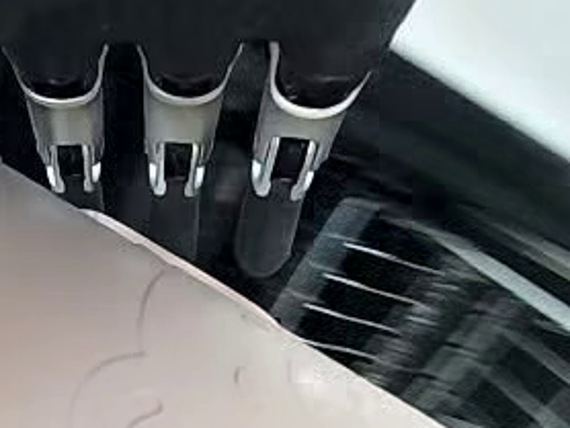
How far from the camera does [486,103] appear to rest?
0.303 metres

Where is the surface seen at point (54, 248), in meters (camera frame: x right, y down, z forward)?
(-0.032, 0.004, 0.086)

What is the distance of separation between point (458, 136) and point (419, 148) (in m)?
0.017

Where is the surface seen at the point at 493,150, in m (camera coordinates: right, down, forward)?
(0.086, -0.024, 0.316)

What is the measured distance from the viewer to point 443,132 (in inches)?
11.83

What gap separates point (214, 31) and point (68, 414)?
53 mm

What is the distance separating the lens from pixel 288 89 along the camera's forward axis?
106 millimetres

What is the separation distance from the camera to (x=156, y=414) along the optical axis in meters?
0.084

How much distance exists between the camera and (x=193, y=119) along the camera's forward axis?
13.1 centimetres

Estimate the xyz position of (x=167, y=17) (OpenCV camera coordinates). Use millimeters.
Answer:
(-15, -24, 83)

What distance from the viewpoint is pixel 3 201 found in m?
0.084

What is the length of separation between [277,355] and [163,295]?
0.067 feet

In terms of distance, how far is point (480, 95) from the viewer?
299 millimetres

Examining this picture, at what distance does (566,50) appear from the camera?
1.005ft

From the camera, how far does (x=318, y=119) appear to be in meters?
0.118
